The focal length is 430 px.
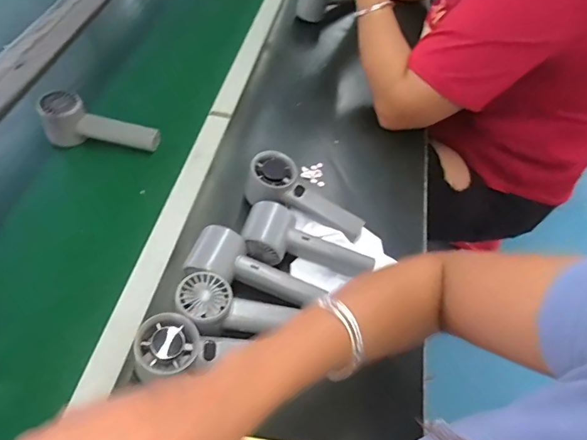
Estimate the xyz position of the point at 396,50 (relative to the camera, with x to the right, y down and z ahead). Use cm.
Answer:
(14.4, -23.7, 61.2)

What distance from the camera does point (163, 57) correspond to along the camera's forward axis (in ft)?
2.486

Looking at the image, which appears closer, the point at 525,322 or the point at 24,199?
the point at 525,322

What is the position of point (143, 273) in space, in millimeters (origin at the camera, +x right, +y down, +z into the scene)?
(-168, 61, 482)

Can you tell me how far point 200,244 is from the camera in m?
0.471

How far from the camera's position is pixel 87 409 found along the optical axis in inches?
9.25

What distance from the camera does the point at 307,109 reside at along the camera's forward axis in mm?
720

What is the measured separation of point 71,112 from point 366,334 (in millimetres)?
490

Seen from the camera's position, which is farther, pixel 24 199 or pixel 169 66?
pixel 169 66

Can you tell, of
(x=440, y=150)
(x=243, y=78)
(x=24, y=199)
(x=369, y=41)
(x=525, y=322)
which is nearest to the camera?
(x=525, y=322)

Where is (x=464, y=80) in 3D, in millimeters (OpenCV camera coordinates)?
(239, -196, 613)

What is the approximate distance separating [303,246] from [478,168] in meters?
0.458

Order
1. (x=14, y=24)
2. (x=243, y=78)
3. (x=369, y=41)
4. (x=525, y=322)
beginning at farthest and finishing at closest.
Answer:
(x=14, y=24), (x=243, y=78), (x=369, y=41), (x=525, y=322)

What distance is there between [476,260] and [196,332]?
0.256 m

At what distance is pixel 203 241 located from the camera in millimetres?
472

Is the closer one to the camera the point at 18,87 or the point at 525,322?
the point at 525,322

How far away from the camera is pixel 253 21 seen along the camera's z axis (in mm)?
802

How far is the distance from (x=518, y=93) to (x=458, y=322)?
0.517 metres

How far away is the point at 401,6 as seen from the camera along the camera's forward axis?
969 millimetres

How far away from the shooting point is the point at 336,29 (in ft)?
2.807

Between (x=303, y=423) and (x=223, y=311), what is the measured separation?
14.3cm

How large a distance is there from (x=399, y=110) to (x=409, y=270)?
0.362 metres

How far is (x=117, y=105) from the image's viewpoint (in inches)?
28.77
